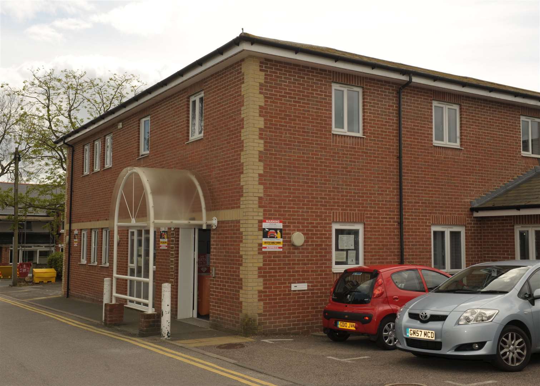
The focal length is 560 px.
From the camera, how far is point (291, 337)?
1111cm

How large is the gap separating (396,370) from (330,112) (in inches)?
253

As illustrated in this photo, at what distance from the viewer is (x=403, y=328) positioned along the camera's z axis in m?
8.05

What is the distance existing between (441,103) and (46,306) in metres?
13.8

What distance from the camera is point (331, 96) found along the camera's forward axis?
41.5 feet

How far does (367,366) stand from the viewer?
8.25m

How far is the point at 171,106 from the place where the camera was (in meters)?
15.0

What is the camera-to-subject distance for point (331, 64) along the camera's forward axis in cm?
1222

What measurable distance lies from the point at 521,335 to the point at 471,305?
784 millimetres

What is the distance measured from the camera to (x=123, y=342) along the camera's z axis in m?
10.7

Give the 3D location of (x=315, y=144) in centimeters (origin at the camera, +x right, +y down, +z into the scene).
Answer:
(99, -106, 1232)

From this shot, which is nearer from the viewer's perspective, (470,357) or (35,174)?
(470,357)

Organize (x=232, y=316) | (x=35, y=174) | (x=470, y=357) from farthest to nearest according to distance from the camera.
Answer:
(x=35, y=174) → (x=232, y=316) → (x=470, y=357)

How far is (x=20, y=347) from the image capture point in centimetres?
1019

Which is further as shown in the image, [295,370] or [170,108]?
[170,108]

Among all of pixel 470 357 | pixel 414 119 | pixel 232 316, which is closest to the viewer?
pixel 470 357

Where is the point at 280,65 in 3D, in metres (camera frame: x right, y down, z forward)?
(0.22, -2.72, 12.01)

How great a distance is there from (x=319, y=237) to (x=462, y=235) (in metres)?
4.63

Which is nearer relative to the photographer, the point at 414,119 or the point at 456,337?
the point at 456,337

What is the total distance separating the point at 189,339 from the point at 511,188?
9740mm

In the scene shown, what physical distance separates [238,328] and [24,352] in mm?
3962

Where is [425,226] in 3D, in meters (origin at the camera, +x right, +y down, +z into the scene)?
(3.84, 0.83, 13.83)

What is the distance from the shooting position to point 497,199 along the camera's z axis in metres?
14.8
